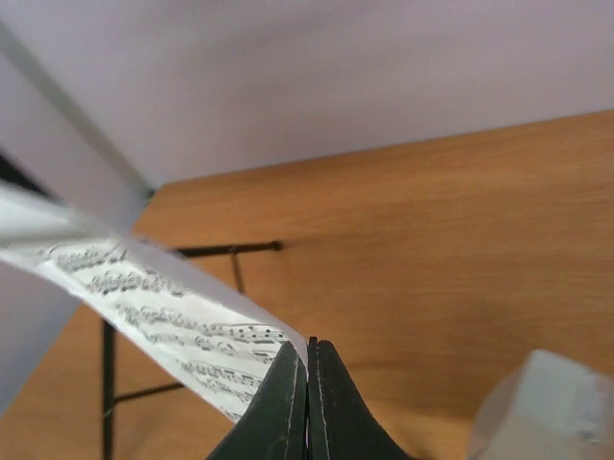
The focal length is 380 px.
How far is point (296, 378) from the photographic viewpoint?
0.238 ft

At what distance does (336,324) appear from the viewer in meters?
0.488

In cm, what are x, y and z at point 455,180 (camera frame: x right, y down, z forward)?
(22.8, -7.1, 56.9)

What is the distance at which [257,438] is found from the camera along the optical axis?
0.053 meters

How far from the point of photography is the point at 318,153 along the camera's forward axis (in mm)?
750

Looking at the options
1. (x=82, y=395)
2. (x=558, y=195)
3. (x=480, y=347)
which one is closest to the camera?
(x=480, y=347)

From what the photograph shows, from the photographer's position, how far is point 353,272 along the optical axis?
532mm

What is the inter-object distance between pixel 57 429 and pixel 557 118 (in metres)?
0.888

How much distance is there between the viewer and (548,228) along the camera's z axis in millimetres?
457

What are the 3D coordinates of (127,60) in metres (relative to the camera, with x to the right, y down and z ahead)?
(-0.327, -0.307, 0.689)

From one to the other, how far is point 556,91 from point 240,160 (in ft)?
1.905

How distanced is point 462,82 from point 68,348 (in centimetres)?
80.1

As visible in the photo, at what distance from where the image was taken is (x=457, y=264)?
18.69 inches

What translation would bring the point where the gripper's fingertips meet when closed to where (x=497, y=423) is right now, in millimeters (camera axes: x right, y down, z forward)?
(111, 79, 120)

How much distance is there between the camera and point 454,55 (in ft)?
1.763

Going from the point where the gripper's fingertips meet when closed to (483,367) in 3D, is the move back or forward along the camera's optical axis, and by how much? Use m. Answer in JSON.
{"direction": "forward", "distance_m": 0.289}

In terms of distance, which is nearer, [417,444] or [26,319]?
[417,444]

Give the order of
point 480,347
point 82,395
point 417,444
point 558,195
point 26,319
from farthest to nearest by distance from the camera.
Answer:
1. point 26,319
2. point 82,395
3. point 558,195
4. point 480,347
5. point 417,444

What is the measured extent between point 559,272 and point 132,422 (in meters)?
0.571

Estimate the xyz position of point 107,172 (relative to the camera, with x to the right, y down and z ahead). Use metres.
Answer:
(-0.473, -0.131, 0.903)

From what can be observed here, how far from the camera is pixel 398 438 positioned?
373 mm

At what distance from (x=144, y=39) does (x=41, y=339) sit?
0.611 m

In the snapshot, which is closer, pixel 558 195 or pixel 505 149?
pixel 558 195

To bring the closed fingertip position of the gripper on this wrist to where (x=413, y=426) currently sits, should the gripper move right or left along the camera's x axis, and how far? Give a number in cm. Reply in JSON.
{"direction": "right", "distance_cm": 10.9}

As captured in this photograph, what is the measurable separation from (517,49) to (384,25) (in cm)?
18.5

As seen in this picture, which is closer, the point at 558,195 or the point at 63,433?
the point at 558,195

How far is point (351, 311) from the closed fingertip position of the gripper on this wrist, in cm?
40.7
